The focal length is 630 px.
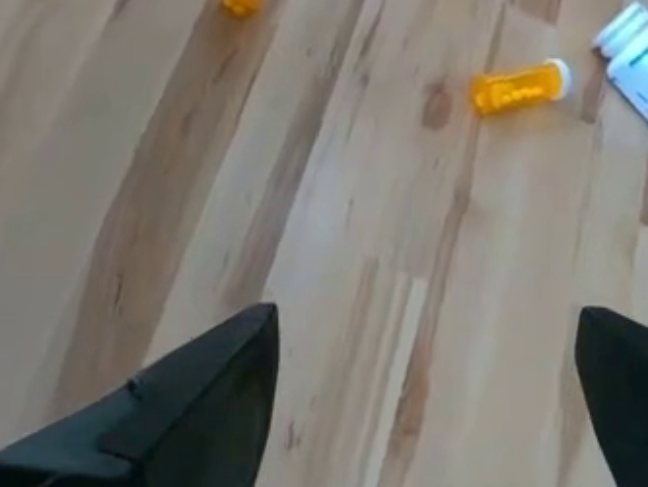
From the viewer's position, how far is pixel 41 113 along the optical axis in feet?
1.114

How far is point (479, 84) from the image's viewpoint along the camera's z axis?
391 mm

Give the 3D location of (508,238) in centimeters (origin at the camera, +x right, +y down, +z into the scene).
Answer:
(11.4, -0.3, 38.0)

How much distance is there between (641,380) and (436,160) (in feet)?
1.016

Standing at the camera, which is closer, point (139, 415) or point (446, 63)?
point (139, 415)

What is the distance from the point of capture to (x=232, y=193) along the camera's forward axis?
35.1 cm

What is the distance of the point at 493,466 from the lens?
0.345m

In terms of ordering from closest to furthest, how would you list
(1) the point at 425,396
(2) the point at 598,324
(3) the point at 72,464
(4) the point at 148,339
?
(3) the point at 72,464, (2) the point at 598,324, (4) the point at 148,339, (1) the point at 425,396

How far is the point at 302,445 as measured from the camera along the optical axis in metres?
0.329

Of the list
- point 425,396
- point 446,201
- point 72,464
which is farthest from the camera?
point 446,201

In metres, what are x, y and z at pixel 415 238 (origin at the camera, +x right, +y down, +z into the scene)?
(0.054, -0.003, 0.368)

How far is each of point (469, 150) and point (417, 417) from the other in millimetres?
165

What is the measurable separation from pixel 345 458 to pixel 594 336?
255 millimetres

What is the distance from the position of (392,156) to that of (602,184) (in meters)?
0.148

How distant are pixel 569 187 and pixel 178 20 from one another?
263 millimetres

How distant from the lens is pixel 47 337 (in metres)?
0.316

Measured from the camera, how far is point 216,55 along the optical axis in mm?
368

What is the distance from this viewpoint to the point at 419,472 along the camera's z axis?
33.7 cm

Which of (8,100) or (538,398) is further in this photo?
(538,398)

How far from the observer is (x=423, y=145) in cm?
38.3

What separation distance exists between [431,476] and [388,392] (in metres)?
0.050

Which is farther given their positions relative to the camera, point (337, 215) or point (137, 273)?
point (337, 215)

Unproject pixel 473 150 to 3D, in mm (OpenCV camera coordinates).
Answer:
(95, -58, 390)
